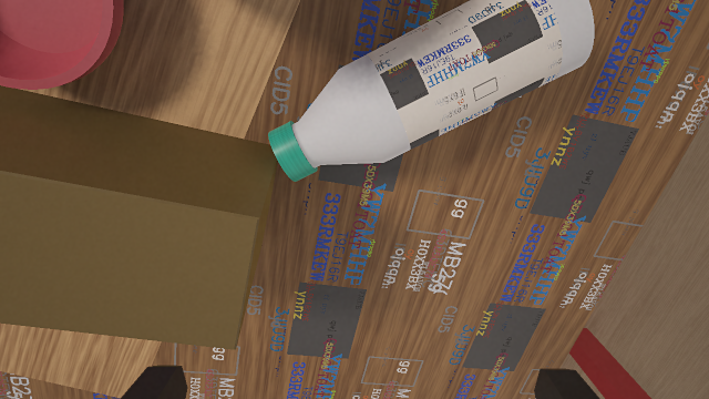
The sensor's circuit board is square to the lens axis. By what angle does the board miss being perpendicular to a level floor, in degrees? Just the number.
65
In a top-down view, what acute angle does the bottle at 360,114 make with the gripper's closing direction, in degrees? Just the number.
25
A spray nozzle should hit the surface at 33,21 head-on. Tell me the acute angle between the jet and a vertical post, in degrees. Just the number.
0
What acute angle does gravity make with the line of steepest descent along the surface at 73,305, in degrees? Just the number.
90
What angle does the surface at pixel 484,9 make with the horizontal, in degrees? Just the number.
57
